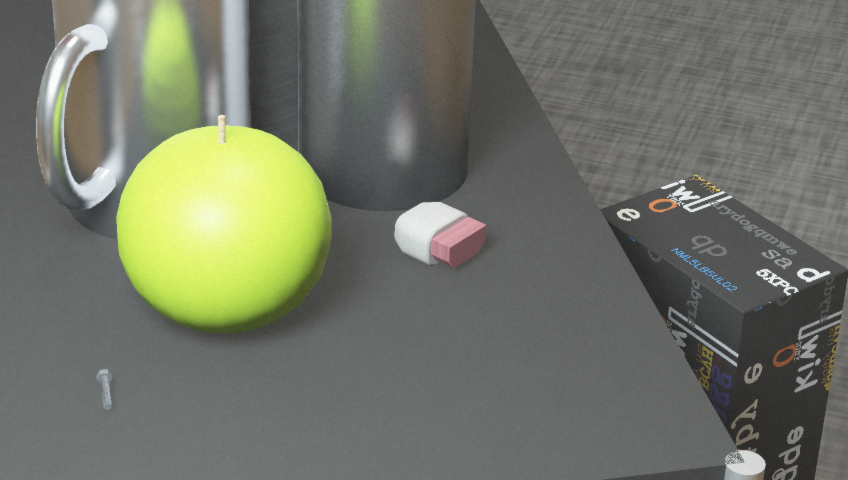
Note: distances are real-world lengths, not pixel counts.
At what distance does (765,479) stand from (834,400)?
7.28 inches

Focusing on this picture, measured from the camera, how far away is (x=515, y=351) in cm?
73.5

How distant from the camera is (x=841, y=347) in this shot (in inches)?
43.88

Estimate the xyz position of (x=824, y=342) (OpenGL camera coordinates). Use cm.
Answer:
(17.4, -4.5, -87.9)

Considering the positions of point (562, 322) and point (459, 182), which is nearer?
point (562, 322)

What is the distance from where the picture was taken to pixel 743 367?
851 millimetres

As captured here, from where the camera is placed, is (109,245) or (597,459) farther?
(109,245)

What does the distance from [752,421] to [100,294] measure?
0.293 metres

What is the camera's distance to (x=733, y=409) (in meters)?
0.861

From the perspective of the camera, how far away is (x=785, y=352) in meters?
0.865

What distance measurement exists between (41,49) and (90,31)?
0.657ft

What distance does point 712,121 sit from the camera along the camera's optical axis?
133.5cm

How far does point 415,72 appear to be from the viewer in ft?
2.579

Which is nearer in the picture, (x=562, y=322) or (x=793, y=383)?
(x=562, y=322)

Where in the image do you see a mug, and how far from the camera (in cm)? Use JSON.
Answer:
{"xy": [134, 91], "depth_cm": 75.5}

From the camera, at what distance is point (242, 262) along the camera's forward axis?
2.290 feet

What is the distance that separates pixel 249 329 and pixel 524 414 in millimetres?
105

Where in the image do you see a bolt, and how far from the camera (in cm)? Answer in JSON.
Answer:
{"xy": [105, 387], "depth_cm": 70.2}

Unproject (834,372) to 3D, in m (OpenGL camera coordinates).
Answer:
(0.222, -0.072, -1.094)
